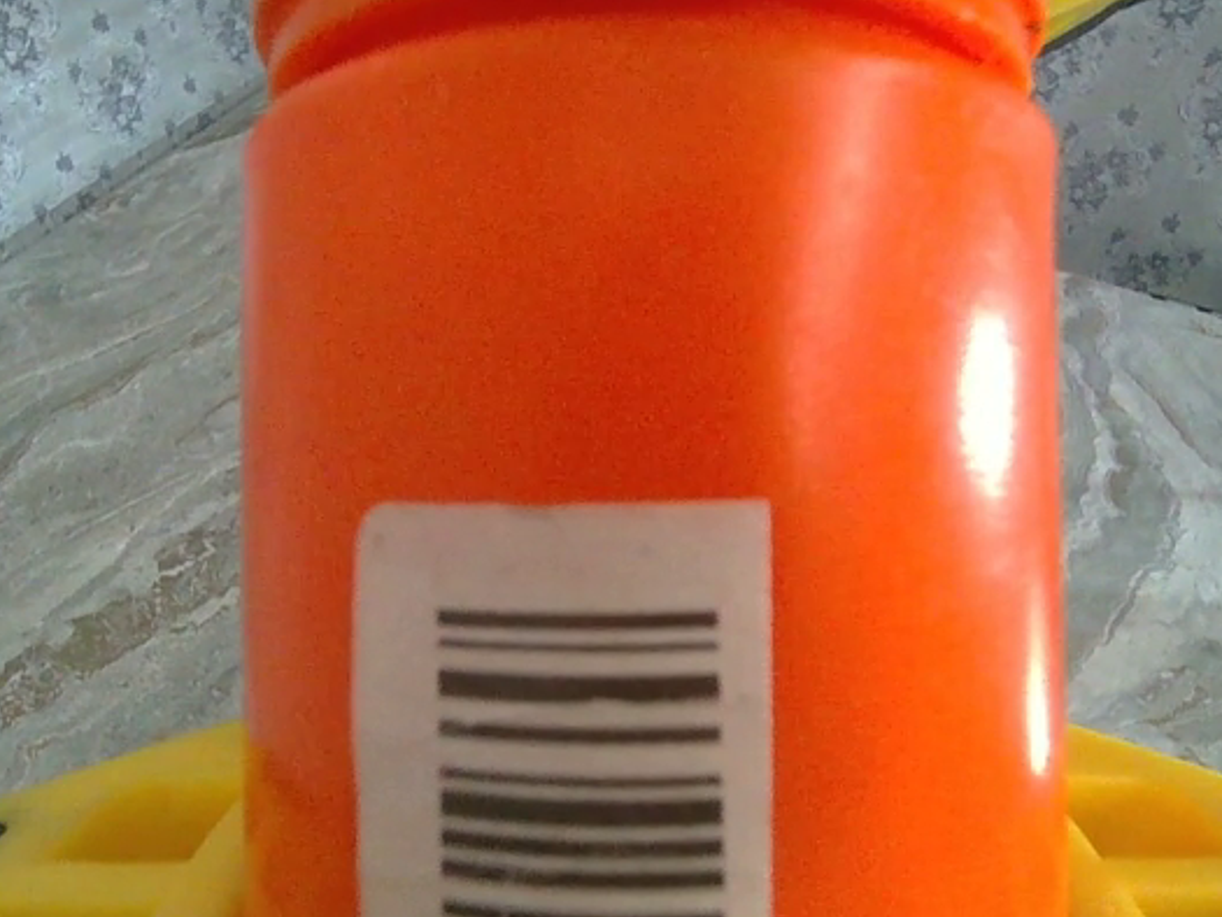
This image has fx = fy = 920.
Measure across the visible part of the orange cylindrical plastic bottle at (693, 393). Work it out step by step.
True size ≈ 4.8 cm
Endpoints: (245, 393), (1055, 393)
Apparent size = 1055 - 245 = 810 px
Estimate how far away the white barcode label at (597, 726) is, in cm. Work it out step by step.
True size ≈ 2.2 cm
Endpoints: (354, 726), (769, 726)
Apparent size = 769 - 354 = 415 px
Depth = focal length · true size / apparent size = 920 · 2.2 / 415 = 4.9 cm
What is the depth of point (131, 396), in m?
0.440
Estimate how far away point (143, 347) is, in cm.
46.5
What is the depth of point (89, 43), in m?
0.540
